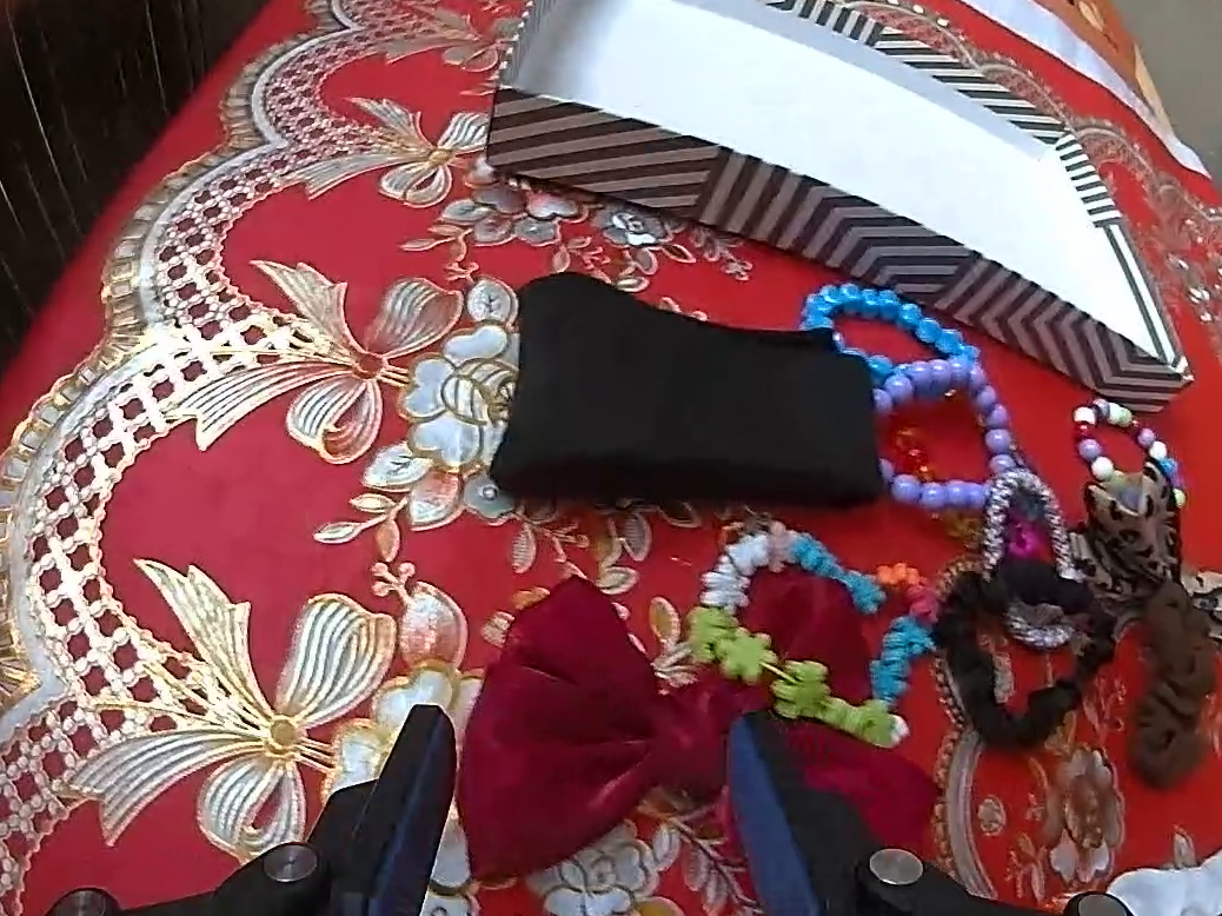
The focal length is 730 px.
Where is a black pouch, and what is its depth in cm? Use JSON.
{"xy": [681, 412], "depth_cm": 17.4}
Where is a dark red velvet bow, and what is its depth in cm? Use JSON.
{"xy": [586, 730], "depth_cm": 15.0}
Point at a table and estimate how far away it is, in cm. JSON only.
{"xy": [151, 518], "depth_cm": 16.2}
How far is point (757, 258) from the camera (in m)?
0.244
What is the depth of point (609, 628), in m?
0.150
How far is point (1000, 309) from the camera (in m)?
0.243
